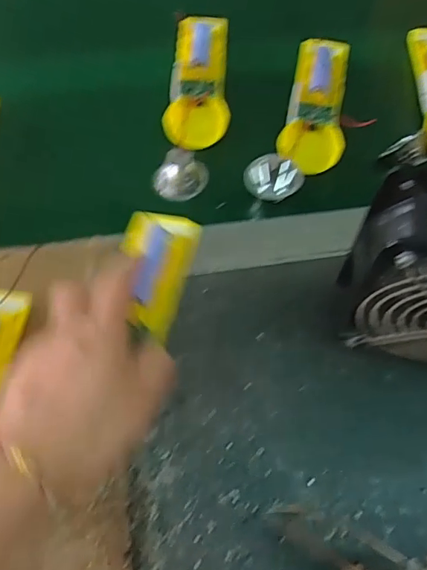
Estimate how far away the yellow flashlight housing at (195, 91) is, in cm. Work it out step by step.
Endpoints: (196, 15), (195, 150)
Real size ≈ 12.3 cm
Apparent size = √((196 - 195)² + (150 - 15)²) = 135 px
Focal length ≈ 510 px
Distance from the camera = focal length · real size / apparent size = 510 · 12.3 / 135 = 46.5 cm
